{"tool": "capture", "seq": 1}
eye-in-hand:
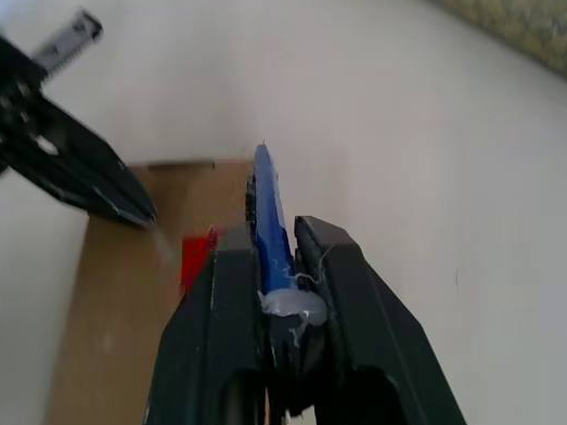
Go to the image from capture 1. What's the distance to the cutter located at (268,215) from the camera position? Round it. 0.09 metres
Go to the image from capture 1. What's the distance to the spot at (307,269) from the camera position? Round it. 0.08 metres
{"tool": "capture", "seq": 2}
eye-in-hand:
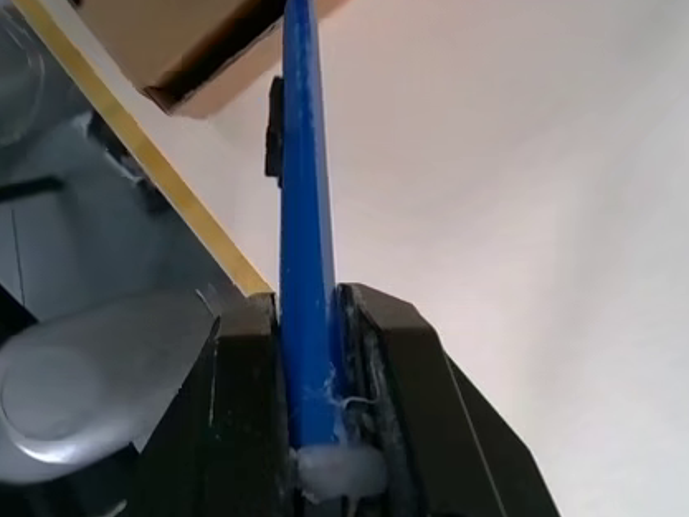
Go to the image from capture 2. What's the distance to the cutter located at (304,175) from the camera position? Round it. 0.10 metres
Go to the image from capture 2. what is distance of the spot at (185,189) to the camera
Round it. 0.23 metres
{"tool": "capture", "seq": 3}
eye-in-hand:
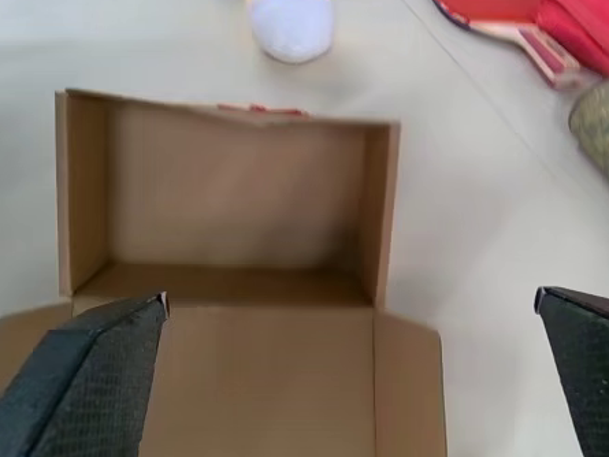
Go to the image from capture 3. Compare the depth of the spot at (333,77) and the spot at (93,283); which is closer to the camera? the spot at (93,283)
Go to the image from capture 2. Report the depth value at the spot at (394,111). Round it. 0.22 metres
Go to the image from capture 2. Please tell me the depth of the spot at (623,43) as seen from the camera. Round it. 0.21 metres
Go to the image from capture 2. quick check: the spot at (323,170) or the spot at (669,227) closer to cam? the spot at (323,170)
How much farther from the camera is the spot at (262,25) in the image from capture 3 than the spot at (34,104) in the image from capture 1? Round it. 0.27 metres
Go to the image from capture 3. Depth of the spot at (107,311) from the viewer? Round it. 0.09 metres
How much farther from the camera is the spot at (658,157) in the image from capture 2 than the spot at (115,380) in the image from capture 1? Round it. 0.04 metres
